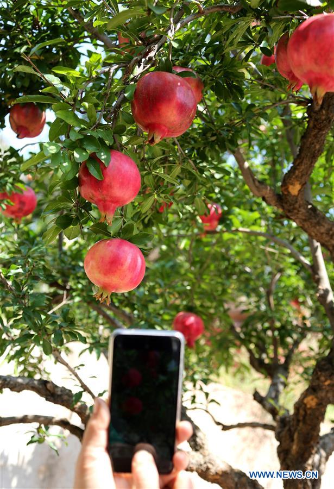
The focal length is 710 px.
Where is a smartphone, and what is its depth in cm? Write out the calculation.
Pixel: (144, 395)
Edges: (130, 471), (148, 329)
Apparent span = sqrt((148 - 130)^2 + (471 - 329)^2) = 143 px
Actual span: about 15.3 cm
Distance = focal length * actual span / apparent span = 710 * 15.3 / 143 = 76.0 cm
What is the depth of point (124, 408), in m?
0.752
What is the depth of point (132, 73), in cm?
87.8
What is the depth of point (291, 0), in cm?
82.4
